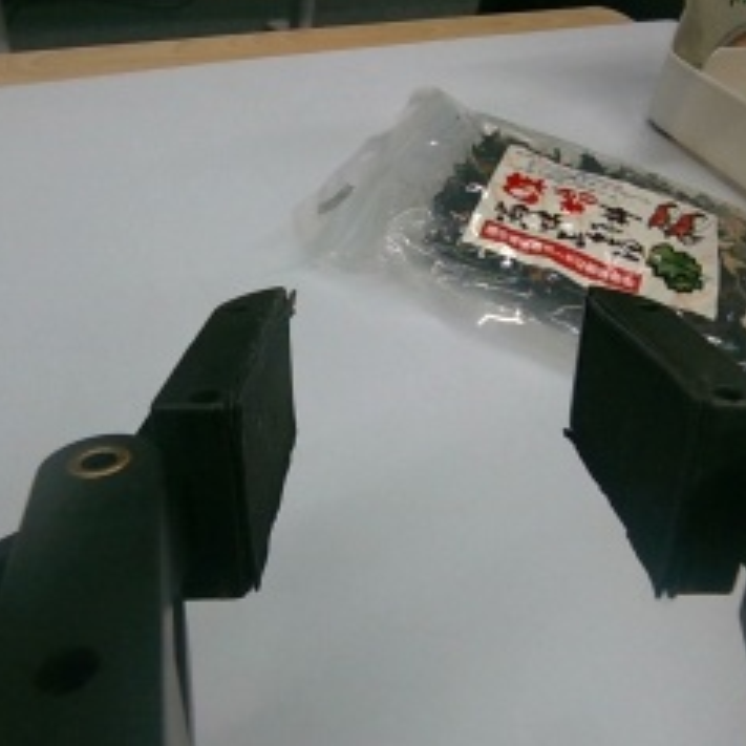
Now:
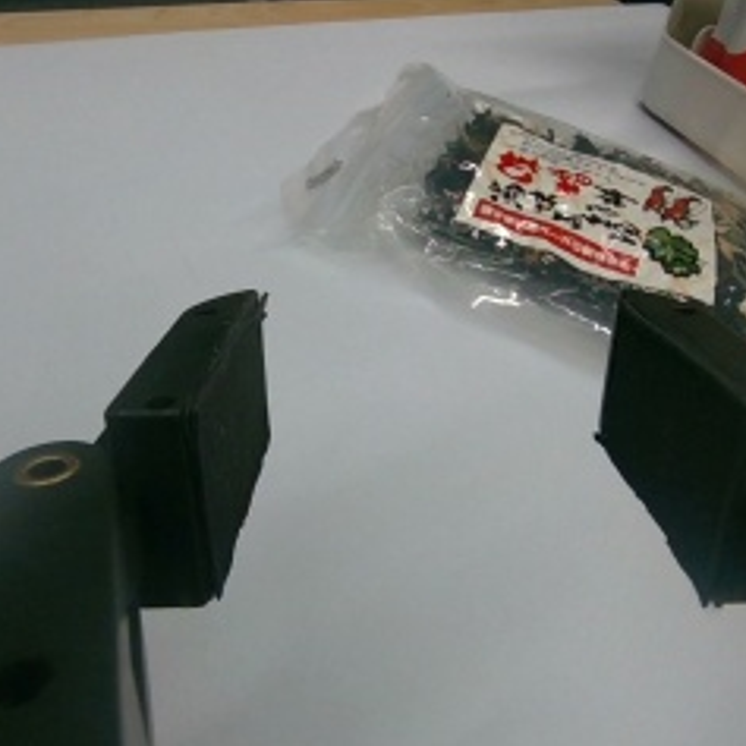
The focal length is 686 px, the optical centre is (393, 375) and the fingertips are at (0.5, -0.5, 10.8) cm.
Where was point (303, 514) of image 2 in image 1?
[321, 524]
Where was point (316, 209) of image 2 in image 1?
[327, 232]
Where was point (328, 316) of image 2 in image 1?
[340, 335]
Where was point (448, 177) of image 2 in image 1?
[455, 199]
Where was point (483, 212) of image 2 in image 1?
[488, 232]
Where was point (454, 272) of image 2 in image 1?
[461, 291]
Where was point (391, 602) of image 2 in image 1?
[401, 609]
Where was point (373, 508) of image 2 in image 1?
[384, 518]
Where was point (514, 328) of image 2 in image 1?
[519, 346]
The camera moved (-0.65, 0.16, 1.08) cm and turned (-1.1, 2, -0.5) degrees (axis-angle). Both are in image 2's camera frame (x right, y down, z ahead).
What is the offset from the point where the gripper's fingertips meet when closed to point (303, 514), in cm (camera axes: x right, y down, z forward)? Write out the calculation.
In image 1: (321, 524)
Lens distortion: small
Without the rotation = (321, 524) rotated by (1.1, -2, 0.5) degrees = (296, 510)
Disparity in x = 296 - 303 = -7 px, too small to triangulate
Estimated depth: about 21.8 cm
Right of the camera = (x - centre x) * depth / focal length = (303 - 393) * 21.8 / 686 = -2.9 cm
Down from the camera = (y - centre y) * depth / focal length = (514 - 375) * 21.8 / 686 = 4.4 cm
Offset = (right, down, depth) - fingertips = (-2.9, 4.4, 21.8) - (0.5, -0.5, 10.8) = (-3.4, 4.9, 11.0) cm
Between the fingers? no
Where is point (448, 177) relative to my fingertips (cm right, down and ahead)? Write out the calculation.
In image 1: (455, 199)
Lens distortion: small
Without the rotation = (455, 199) rotated by (1.1, -2, 0.5) degrees = (433, 186)
Disparity in x = 433 - 448 = -15 px
Pixels from centre = 433 - 393 = 40 px
Depth = (focal length * move right - pixels from centre * move ahead) / disparity = (686 * (-0.65) - 40 * 1.08) / (-15) = (-445.9 - 43.2) / (-15) = -489.1 / (-15) = 32.6 cm
Right of the camera = (x - centre x) * depth / focal length = (448 - 393) * 32.6 / 686 = 2.6 cm
Down from the camera = (y - centre y) * depth / focal length = (177 - 375) * 32.6 / 686 = -9.4 cm
Offset = (right, down, depth) - fingertips = (2.6, -9.4, 32.6) - (0.5, -0.5, 10.8) = (2.1, -8.9, 21.8) cm
Between the fingers? no
